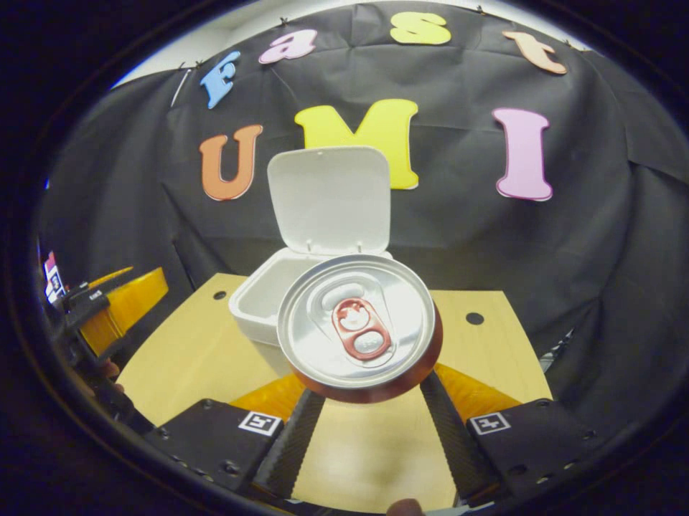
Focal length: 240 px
1. Hey, which is nearer the camera, the point at (290, 217) or the pop can at (360, 326)?
The pop can at (360, 326)
2. Say the depth of the point at (212, 290). Use mm.
751 mm
3. Between the pop can at (360, 326) and the open bin at (260, 302), how far is it, in mm?
275 mm
4. Which of the open bin at (260, 302) and the point at (215, 243) is at the greater distance from the camera?
The point at (215, 243)
